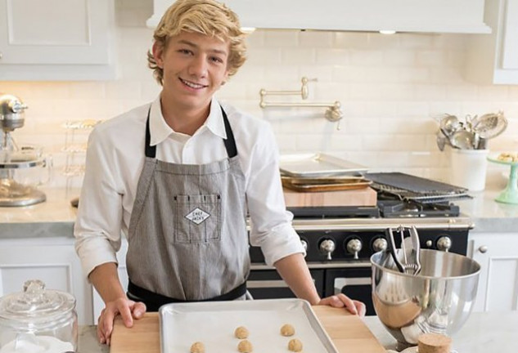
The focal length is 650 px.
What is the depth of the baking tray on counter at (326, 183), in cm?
283.6
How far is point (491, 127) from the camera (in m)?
3.346
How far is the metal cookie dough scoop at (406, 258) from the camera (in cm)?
151.6
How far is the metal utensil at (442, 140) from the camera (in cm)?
342.4
